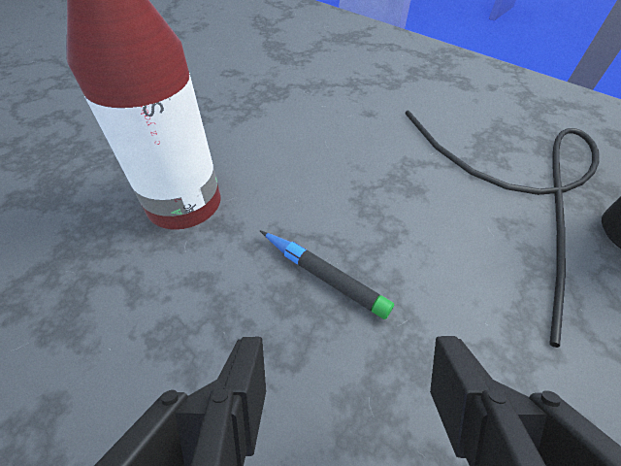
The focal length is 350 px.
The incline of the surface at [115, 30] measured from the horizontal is 64 degrees.
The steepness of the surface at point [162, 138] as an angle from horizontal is 90 degrees.
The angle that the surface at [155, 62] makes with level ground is 65 degrees.
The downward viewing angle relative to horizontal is 51 degrees.
